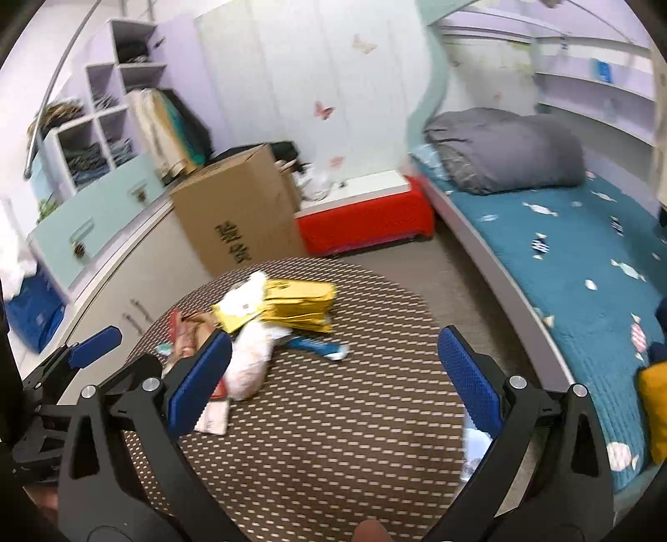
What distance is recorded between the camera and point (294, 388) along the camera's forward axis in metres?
0.267

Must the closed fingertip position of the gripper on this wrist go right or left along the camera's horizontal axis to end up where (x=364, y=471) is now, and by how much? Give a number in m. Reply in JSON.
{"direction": "right", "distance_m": 0.026}

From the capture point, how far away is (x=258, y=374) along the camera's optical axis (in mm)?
257

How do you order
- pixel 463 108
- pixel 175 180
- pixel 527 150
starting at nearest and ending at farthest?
pixel 527 150 < pixel 175 180 < pixel 463 108

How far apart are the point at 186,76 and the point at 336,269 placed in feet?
5.303

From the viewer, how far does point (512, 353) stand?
813 mm

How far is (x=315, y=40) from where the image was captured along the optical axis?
112.0 centimetres

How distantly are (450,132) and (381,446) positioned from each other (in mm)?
1417

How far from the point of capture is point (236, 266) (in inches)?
46.50

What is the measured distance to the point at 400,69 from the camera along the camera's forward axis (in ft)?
4.034

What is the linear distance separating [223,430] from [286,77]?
165.5cm

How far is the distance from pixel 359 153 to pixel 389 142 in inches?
8.04

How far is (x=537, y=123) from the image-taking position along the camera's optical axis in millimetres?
902

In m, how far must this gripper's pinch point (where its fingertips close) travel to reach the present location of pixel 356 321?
0.206

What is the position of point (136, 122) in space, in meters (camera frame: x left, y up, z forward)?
(0.963, 0.652, 0.836)

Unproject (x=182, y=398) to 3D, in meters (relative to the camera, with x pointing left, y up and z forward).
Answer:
(0.050, -0.047, 0.064)

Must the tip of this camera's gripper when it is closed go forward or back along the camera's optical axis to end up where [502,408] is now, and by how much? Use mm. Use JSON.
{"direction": "back", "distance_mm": 72}

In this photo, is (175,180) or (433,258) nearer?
(175,180)

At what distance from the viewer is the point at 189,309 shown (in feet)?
1.439

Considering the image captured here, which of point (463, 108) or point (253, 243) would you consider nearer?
point (253, 243)

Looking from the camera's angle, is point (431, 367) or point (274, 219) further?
point (274, 219)

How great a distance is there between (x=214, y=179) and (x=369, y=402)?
0.975 meters

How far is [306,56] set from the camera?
3.887 ft

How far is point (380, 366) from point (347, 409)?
61mm

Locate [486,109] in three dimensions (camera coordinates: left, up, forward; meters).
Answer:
(-0.972, 0.947, 1.246)

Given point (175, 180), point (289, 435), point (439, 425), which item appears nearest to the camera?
point (439, 425)

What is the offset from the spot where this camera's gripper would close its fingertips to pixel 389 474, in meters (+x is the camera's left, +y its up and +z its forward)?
(-0.047, -0.159, 0.036)
